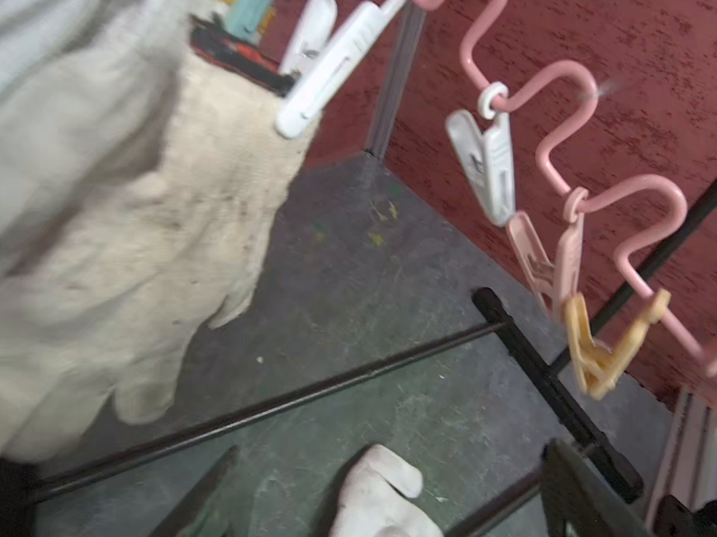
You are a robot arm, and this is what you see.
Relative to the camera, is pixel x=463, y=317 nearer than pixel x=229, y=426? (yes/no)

no

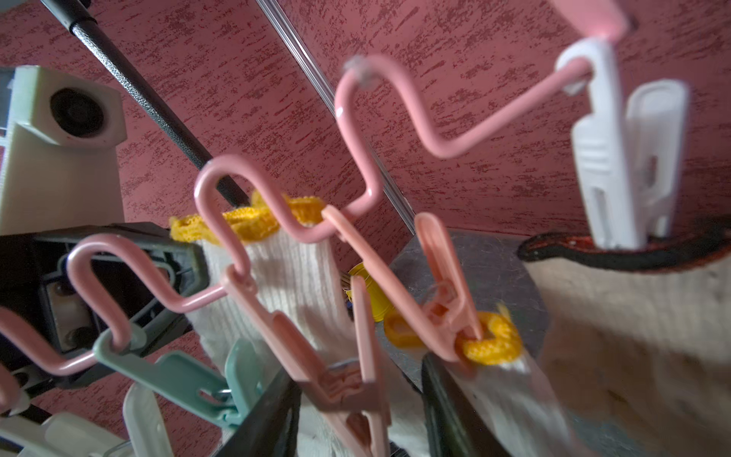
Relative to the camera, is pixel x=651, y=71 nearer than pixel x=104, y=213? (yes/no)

no

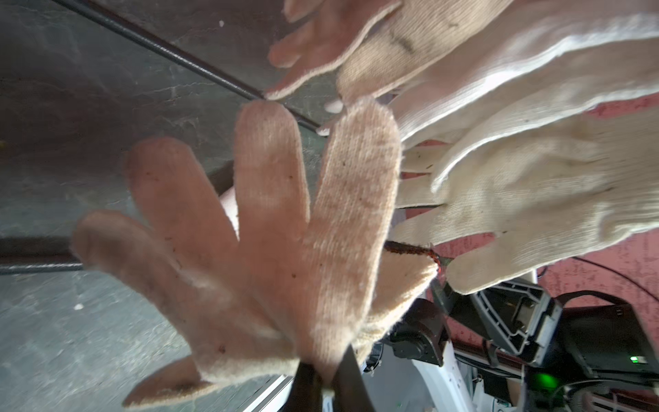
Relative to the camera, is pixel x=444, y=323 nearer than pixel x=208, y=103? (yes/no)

no

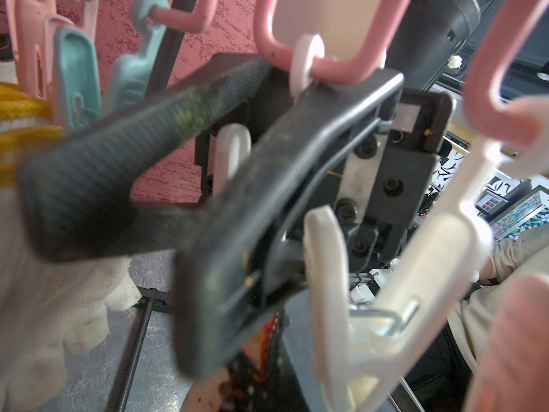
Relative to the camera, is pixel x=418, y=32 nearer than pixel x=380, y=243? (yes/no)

no

